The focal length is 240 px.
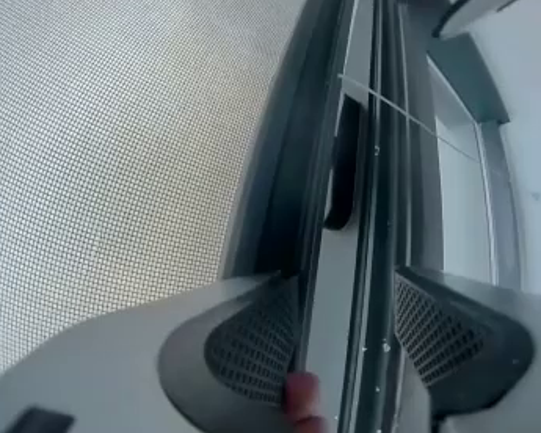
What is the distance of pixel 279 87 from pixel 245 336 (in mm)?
124

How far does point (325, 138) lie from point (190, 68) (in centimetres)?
11.9

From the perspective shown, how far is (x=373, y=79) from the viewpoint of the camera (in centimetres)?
17.6

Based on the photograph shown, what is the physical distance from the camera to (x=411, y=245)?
139 millimetres

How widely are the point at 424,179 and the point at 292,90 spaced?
0.12 metres

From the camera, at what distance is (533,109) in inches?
16.62

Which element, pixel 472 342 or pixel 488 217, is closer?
pixel 472 342

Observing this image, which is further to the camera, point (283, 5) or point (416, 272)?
point (283, 5)

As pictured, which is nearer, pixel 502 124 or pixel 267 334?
pixel 267 334

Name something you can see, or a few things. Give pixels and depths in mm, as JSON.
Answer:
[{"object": "bar", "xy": [352, 232], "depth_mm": 159}]

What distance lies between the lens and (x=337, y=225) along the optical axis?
16.3cm

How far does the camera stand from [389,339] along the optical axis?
13.4 cm

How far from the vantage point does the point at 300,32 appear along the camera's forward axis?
12.8cm

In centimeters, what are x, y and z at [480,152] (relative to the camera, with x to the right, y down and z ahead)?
(68.7, -18.4, 56.0)

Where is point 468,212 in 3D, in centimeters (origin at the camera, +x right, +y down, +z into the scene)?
(49.9, 1.5, 47.7)

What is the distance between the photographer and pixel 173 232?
0.15 metres

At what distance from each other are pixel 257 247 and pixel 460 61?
691 millimetres

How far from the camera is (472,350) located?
5.6cm
